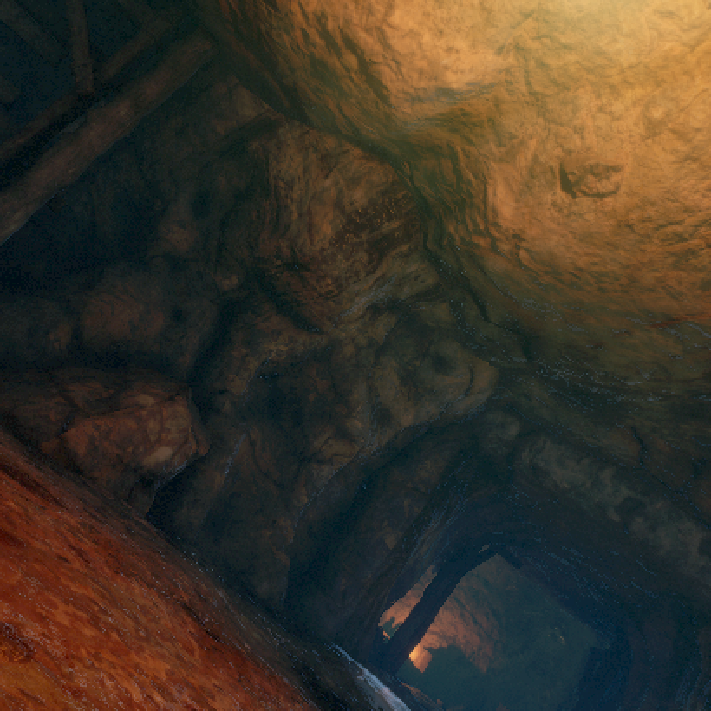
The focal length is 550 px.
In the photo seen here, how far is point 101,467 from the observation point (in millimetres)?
5069

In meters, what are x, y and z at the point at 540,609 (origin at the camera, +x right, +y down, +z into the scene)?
(5.66, 7.94, 17.51)

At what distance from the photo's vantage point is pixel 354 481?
1038cm

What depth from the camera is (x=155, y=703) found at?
6.47ft

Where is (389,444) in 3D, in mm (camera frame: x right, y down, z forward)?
(561, 1618, 9958)

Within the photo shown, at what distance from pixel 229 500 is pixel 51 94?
6.26 metres

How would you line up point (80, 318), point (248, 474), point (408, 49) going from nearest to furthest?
point (408, 49), point (80, 318), point (248, 474)

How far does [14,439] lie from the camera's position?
421 cm

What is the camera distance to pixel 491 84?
4980mm

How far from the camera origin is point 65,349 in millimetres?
6062

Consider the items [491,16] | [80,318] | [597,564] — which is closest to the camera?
[491,16]

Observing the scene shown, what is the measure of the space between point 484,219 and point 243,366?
3.77 metres

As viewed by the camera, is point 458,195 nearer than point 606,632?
Yes

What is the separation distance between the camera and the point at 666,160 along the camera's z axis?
4.52 metres

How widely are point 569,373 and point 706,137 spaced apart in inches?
149

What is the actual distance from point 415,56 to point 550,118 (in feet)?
4.18

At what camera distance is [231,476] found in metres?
7.77

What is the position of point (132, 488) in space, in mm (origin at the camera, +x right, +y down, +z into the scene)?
(-2239, 1331, 5319)

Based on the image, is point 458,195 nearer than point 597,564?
Yes

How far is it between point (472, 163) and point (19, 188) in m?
4.56

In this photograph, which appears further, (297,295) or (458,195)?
(297,295)

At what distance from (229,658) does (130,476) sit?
2574mm

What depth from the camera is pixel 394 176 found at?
6792mm
